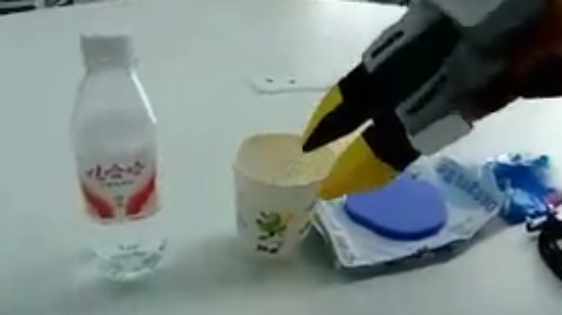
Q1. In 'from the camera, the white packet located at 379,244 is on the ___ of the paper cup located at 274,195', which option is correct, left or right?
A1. right

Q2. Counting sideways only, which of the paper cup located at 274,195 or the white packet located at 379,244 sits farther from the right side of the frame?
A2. the paper cup

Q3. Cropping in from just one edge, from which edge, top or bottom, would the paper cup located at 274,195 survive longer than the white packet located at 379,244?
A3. bottom

